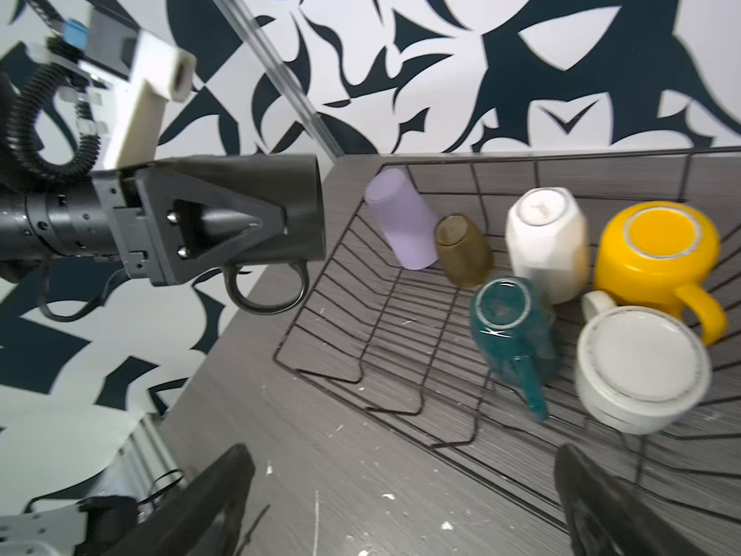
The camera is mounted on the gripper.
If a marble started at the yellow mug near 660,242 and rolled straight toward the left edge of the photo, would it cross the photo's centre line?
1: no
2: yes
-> 2
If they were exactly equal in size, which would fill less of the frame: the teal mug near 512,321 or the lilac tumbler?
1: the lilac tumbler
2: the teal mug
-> 1
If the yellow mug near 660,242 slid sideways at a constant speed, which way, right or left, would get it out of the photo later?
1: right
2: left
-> 2
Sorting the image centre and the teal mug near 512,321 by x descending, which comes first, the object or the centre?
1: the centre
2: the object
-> 2
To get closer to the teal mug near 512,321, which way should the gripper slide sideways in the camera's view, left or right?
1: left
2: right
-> 2
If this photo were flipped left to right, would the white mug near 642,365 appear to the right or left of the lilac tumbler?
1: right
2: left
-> 2
